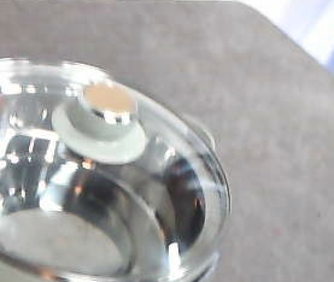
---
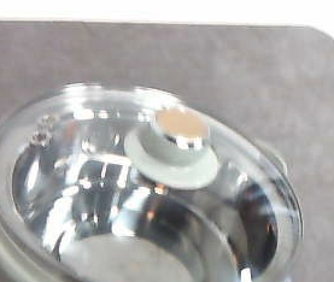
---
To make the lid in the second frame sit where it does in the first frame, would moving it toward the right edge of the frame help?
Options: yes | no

no

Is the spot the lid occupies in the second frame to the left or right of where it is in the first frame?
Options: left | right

right

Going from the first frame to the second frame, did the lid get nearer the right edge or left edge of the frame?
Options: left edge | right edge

right edge

